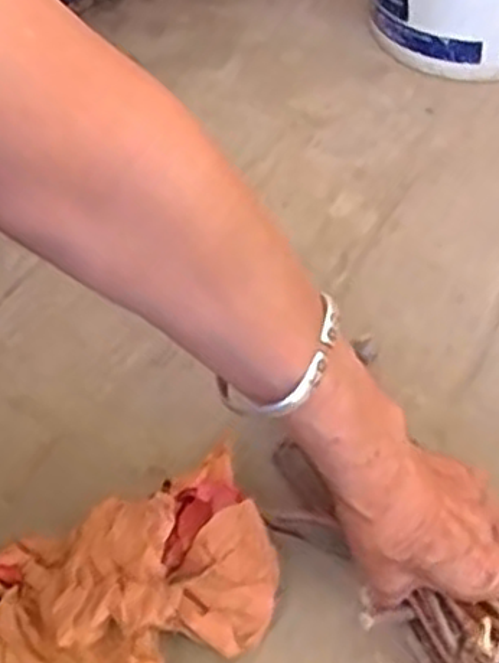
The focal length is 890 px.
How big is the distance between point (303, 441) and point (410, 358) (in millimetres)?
264

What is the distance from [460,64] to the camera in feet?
2.72

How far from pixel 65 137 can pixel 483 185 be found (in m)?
0.55

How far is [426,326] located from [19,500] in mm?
304

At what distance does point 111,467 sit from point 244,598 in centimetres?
14.2

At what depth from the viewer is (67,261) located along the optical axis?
330 millimetres

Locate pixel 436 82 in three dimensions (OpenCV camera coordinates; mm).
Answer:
(182, -243, 841)

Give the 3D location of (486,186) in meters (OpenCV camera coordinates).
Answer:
(0.206, -0.126, 0.753)

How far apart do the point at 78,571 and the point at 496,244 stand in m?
0.40

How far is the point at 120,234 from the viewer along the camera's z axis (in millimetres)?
313

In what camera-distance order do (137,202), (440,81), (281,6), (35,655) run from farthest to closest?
(281,6) > (440,81) > (35,655) > (137,202)

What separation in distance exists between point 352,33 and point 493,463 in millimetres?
510

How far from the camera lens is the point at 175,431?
627 millimetres

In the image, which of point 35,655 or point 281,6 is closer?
point 35,655

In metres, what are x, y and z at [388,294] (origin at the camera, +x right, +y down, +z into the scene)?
(0.106, -0.029, 0.674)

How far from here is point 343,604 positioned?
0.55m

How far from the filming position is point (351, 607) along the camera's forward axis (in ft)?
1.80

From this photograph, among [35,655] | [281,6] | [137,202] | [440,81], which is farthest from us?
[281,6]

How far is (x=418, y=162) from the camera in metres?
0.76

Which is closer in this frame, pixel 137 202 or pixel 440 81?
pixel 137 202

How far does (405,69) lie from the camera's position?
0.86 metres

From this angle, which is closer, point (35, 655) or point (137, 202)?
point (137, 202)

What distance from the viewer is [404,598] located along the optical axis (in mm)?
485
